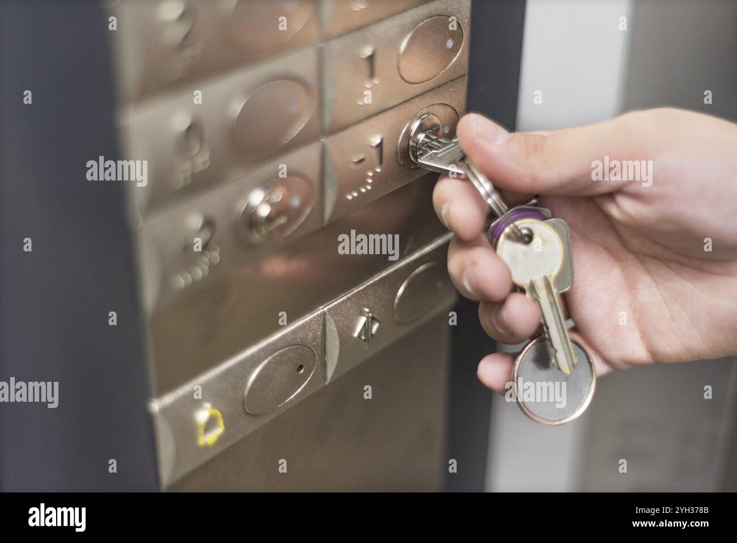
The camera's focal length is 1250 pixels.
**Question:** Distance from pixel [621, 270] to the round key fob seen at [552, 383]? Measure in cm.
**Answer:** 9.3

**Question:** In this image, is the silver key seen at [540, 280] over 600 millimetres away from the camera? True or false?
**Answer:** False.

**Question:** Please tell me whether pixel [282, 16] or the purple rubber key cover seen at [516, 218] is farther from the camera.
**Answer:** purple rubber key cover seen at [516, 218]

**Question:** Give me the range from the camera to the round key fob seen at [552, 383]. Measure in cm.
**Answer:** 44.1

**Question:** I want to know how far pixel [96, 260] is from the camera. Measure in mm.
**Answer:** 368

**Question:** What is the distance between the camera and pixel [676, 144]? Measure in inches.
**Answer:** 18.2

